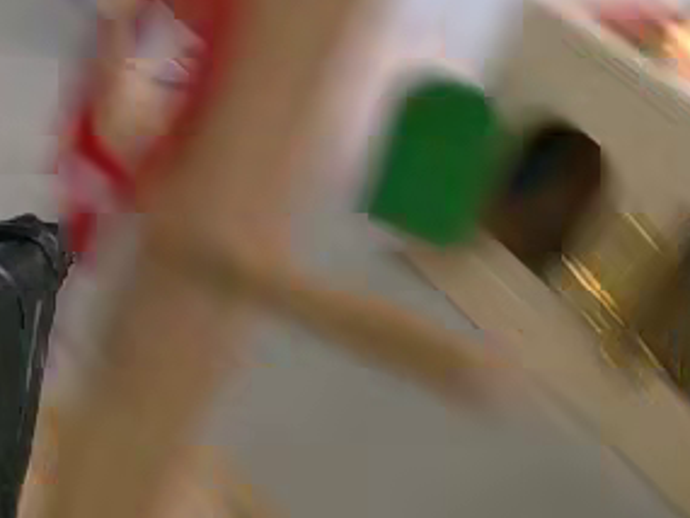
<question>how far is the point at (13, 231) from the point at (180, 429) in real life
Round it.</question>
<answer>11 centimetres</answer>
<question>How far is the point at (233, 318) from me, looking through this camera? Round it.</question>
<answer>18 centimetres</answer>
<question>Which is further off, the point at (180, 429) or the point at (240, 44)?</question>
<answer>the point at (180, 429)</answer>
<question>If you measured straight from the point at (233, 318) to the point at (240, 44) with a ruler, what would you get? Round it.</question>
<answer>6 centimetres</answer>
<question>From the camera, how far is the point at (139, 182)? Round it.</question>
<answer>17 centimetres</answer>
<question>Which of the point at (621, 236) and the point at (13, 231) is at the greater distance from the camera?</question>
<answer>the point at (621, 236)</answer>
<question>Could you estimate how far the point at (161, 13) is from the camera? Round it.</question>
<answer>15 centimetres</answer>
